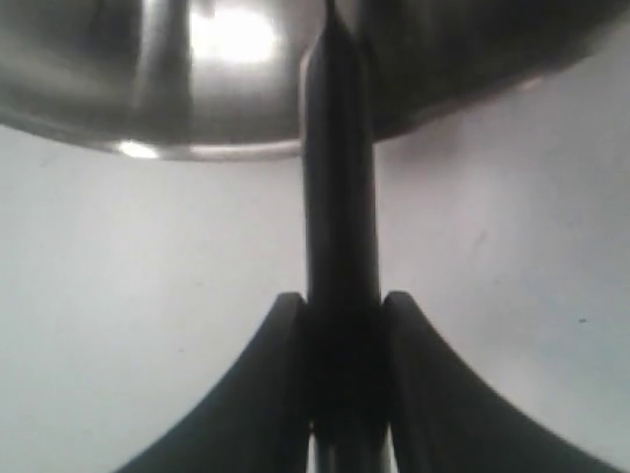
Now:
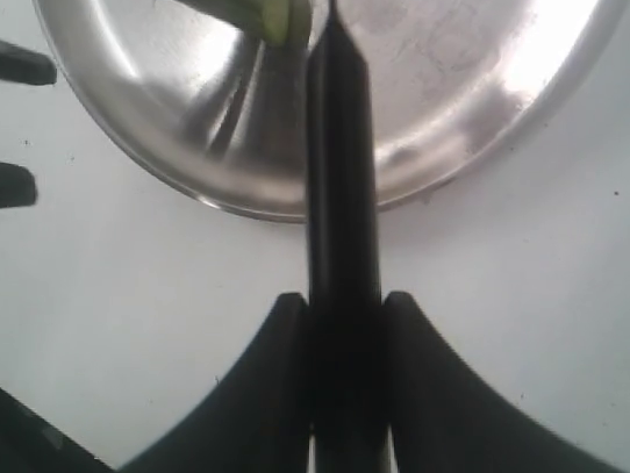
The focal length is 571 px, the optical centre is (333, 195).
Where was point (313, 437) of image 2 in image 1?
on the gripper
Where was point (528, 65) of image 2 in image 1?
out of view
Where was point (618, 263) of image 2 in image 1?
out of view
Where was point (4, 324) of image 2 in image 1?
out of view
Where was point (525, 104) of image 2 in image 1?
out of view
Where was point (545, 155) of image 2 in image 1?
out of view
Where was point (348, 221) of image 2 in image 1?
moved
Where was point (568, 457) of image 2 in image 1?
on the gripper
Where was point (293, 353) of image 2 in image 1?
on the gripper
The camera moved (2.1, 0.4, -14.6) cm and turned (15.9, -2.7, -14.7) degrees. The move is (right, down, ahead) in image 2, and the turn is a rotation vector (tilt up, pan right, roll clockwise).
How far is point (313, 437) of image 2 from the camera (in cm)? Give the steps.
Match in image 1: it moves with the camera, so can't triangulate
Depth by eye ~ 7.1 cm
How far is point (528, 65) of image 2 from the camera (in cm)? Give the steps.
Match in image 1: out of view, so can't triangulate
Depth by eye ~ 23.0 cm
